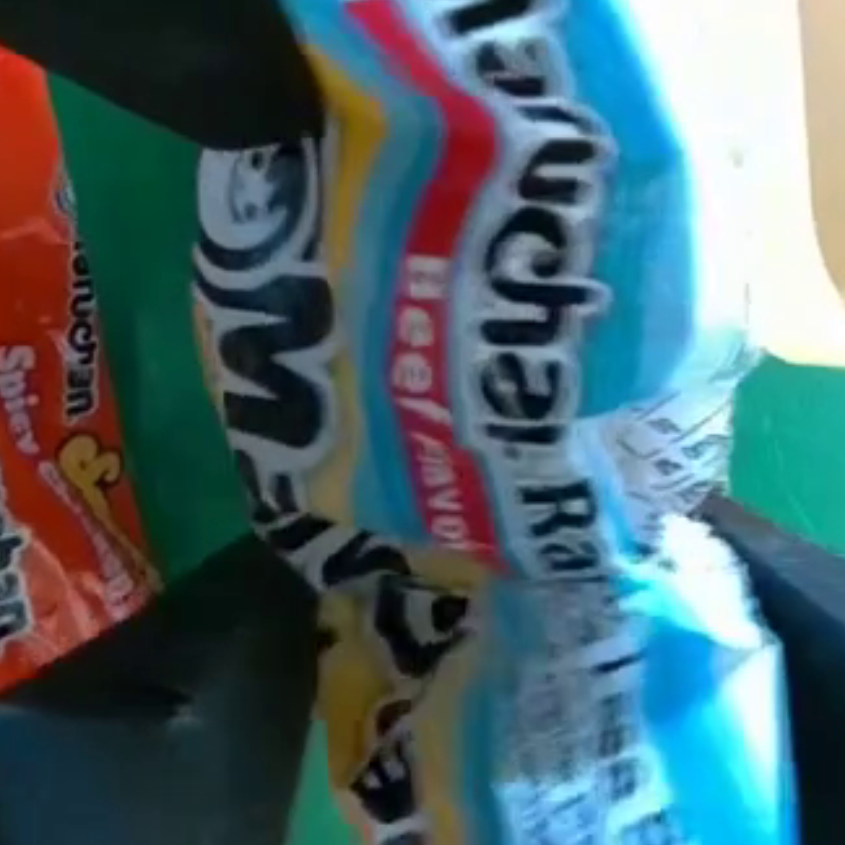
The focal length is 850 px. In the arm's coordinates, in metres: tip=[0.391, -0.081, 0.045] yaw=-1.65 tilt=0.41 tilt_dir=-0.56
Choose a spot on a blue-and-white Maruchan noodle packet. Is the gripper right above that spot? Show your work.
Blue-and-white Maruchan noodle packet: at (479, 321)
Where the gripper would land: (531, 544)
Error right in the image ≈ -0.017 m
Error up in the image ≈ 0.024 m
Image right, in the arm's axes = (cos(yaw), sin(yaw)) = (cos(-1.65), sin(-1.65)) = (-0.079, -0.997)
Image up, in the arm's axes = (-sin(yaw), cos(yaw)) = (0.997, -0.079)
Move = error right × image right + error up × image up = -0.017 × (-0.079, -0.997) + 0.024 × (0.997, -0.079) = (0.025, 0.015) m
New position = tip + move = (0.391, -0.081) + (0.025, 0.015) = (0.416, -0.066) m
Length of the move = √(0.025² + 0.015²) = 0.029 m
Lined up (within 0.02 m)? 0.029 ≥ 0.02, so no
